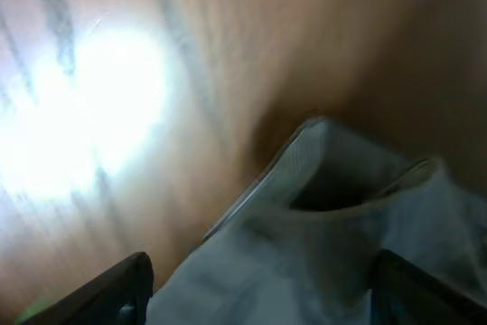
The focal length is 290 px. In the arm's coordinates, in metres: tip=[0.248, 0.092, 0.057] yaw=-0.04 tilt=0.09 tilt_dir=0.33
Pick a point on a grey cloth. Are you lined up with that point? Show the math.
Grey cloth: pixel (480, 251)
Spot straight below the gripper: (250, 172)
Error right in the image ≈ 0.129 m
Error up in the image ≈ -0.043 m
Image right, in the arm's axes = (cos(yaw), sin(yaw)) = (cos(-0.04), sin(-0.04)) = (0.999, -0.040)
Image up, in the arm's axes = (-sin(yaw), cos(yaw)) = (0.040, 0.999)
Move = error right · image right + error up · image up = 0.129 · (0.999, -0.040) + (-0.043) · (0.040, 0.999) = (0.127, -0.048) m
New position = tip + move = (0.248, 0.092) + (0.127, -0.048) = (0.375, 0.044) m
Distance to move = √(0.127² + (-0.048)²) = 0.136 m
Lined up (within 0.02 m)? 0.136 ≥ 0.02, so no
